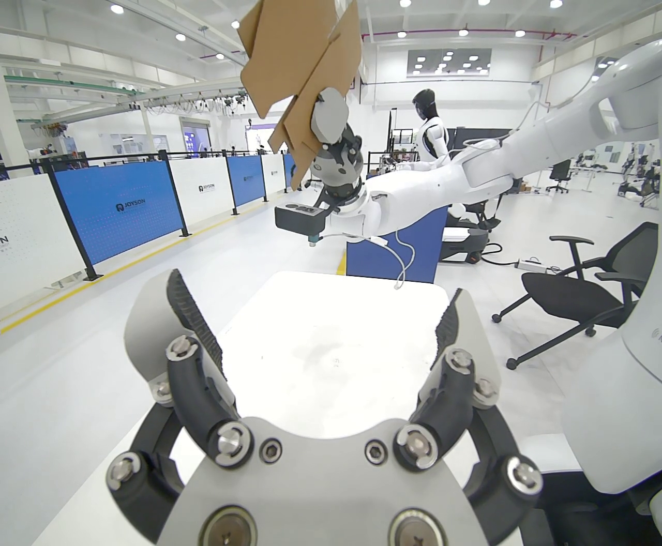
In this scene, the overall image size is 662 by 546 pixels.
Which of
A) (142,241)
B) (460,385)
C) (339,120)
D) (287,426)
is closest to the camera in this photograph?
(460,385)

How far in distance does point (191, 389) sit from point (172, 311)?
0.089 feet

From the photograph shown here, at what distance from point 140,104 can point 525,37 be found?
26.514 ft

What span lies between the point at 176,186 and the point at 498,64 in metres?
6.970

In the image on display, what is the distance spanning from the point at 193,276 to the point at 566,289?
285.0 cm

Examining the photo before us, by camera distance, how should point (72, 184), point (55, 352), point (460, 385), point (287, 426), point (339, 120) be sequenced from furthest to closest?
point (72, 184) → point (55, 352) → point (287, 426) → point (339, 120) → point (460, 385)

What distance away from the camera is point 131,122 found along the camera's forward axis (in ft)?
15.963

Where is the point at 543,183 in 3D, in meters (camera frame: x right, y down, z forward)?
(4.985, -2.171, 5.272)

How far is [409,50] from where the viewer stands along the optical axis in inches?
209.06

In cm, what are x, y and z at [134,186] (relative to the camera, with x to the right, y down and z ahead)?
(-220.0, -109.4, 279.9)

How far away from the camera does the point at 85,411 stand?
3.718 ft

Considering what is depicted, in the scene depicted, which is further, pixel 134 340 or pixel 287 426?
pixel 287 426

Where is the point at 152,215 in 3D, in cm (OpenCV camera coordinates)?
(-216.4, -81.8, 307.3)

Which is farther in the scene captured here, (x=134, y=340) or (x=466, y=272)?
(x=466, y=272)

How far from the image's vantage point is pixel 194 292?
7.142 feet

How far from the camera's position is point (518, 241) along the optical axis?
10.161ft

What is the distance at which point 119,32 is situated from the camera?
12.674ft

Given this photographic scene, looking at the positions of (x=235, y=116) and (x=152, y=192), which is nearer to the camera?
(x=152, y=192)

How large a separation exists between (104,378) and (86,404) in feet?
0.551

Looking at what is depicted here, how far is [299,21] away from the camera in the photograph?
191mm

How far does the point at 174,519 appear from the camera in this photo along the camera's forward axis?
0.047 meters

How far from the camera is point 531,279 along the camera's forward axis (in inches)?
54.37

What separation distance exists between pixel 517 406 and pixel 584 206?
556.0 centimetres
